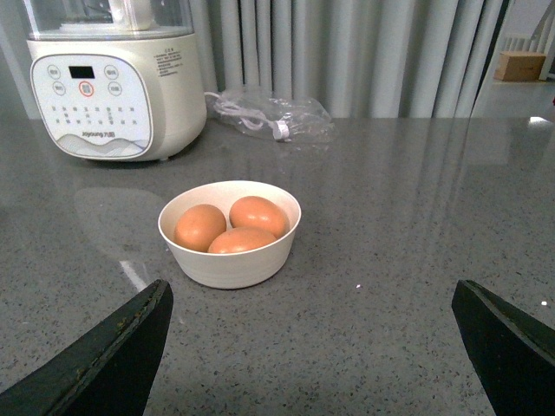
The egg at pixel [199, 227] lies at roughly 11 in from the camera.
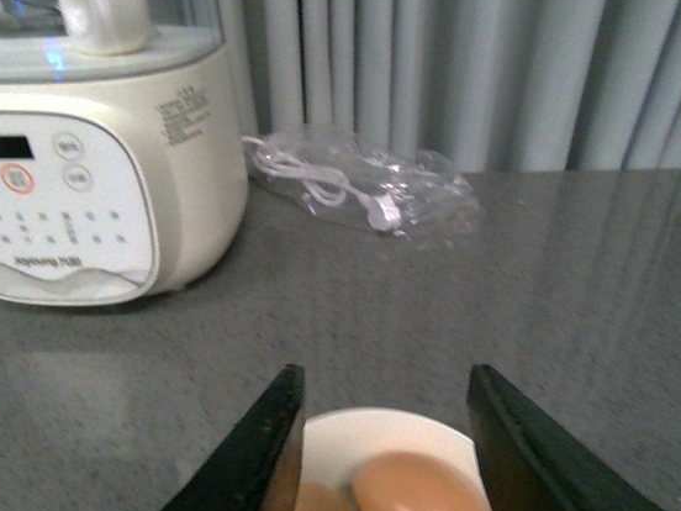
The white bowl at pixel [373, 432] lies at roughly 8 in from the camera.
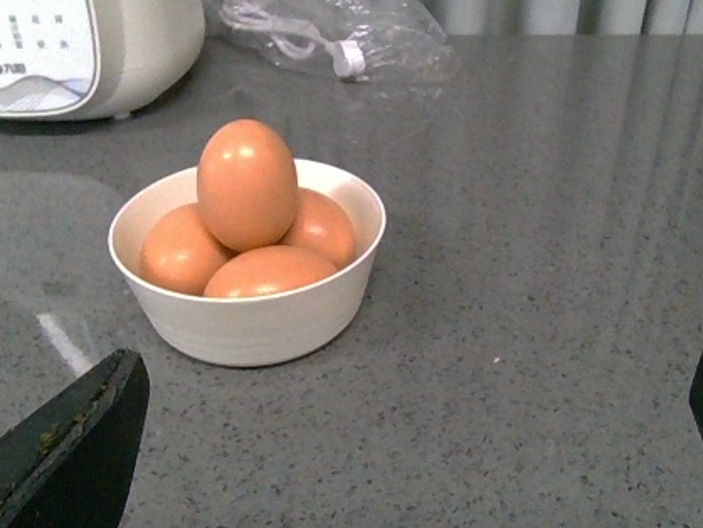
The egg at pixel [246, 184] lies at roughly 11 in from the camera.
